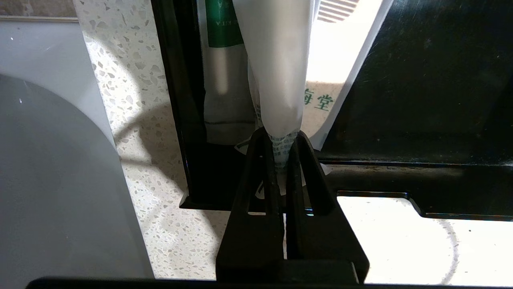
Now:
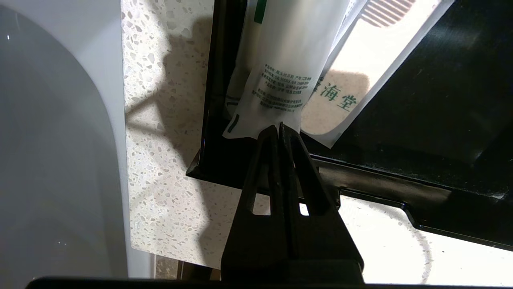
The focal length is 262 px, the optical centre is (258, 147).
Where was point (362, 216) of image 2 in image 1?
[374, 210]
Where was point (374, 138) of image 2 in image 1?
[362, 131]
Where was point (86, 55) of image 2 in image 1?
[87, 103]
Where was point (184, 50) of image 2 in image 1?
[158, 86]
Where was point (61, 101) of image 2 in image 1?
[78, 148]
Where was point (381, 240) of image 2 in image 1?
[401, 230]
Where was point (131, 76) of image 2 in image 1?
[116, 120]
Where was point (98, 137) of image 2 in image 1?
[118, 175]
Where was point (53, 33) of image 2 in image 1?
[54, 90]
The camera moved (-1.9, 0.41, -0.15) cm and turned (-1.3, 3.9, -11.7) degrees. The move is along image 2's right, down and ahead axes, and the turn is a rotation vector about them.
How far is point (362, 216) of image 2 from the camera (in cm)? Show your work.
In image 1: (374, 210)
Lens distortion: small
With the camera's turn undone = (374, 210) rotated by (1.3, -3.9, 11.7) degrees = (339, 222)
Parallax in x = 339 − 362 = -23 px
Pixels from centre = 339 − 258 = 81 px
Depth = (focal length × move right − pixels from centre × move ahead) / parallax = (262 × (-1.9) − 81 × (-0.15)) / (-23) = (-497.8 − (-12.15)) / (-23) = -485.65 / (-23) = 21.1 cm
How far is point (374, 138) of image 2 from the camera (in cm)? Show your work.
In image 1: (362, 131)
Lens distortion: small
With the camera's turn undone = (362, 131) rotated by (1.3, -3.9, 11.7) degrees = (344, 145)
Parallax in x = 344 − 374 = -30 px
Pixels from centre = 344 − 258 = 86 px
Depth = (focal length × move right − pixels from centre × move ahead) / parallax = (262 × (-1.9) − 86 × (-0.15)) / (-30) = (-497.8 − (-12.9)) / (-30) = -484.9 / (-30) = 16.2 cm
